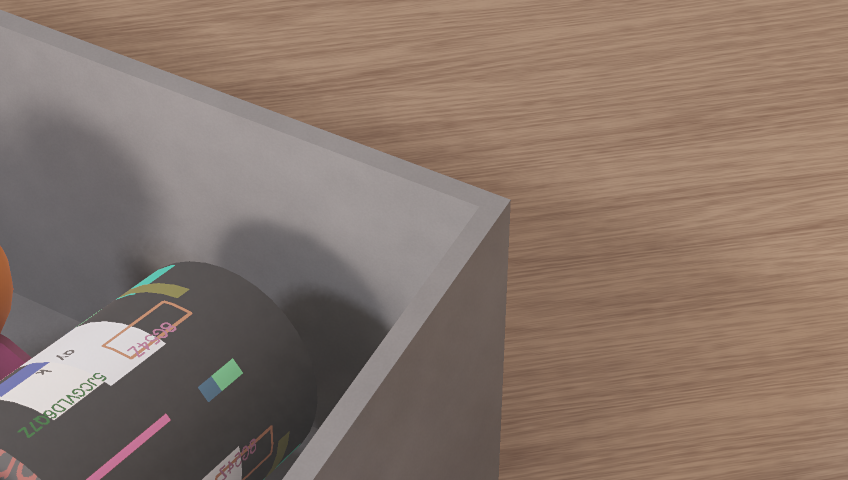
What distance is the surface at (727, 26) from the camera at?
A. 175.7 in B. 32.3 in C. 99.9 in D. 56.8 in

B

What distance is the surface at (73, 304) from the camera at?
A. 9.2 in B. 15.6 in C. 26.5 in

C

What distance is the surface at (29, 93) from the camera at?
A. 14.7 in B. 22.8 in C. 54.6 in D. 35.3 in

B

What distance is the surface at (372, 390) from the camera at?
A. 17.5 in B. 9.3 in

A

What distance is the surface at (541, 465) from the camera at?
A. 24.8 in B. 14.4 in

A

What distance is the surface at (415, 154) from the camera at?
A. 14.3 in B. 29.8 in

B

What depth does the camera see the surface at (306, 239) at?
A. 39.9 in B. 21.8 in C. 6.5 in D. 11.9 in

B

